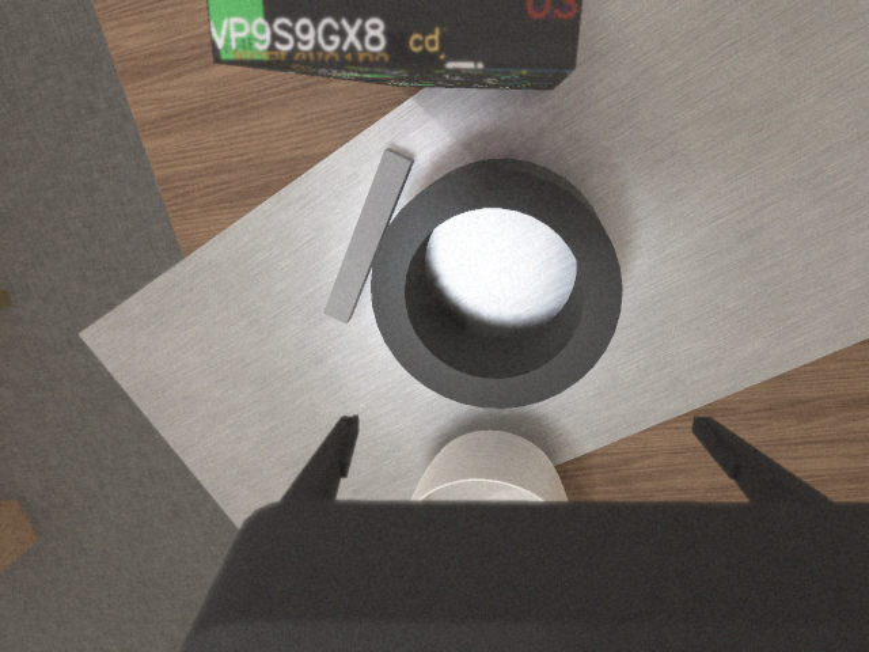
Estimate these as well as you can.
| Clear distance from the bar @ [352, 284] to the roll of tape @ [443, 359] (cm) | 0.6 centimetres |
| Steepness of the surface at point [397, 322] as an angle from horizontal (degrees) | 0° |
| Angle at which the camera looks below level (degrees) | 67° |
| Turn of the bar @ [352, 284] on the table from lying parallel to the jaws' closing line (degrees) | 66° |
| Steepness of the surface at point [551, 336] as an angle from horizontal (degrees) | 90° |
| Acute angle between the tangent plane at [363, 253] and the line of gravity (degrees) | 90° |
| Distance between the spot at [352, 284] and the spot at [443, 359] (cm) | 6.8 centimetres |
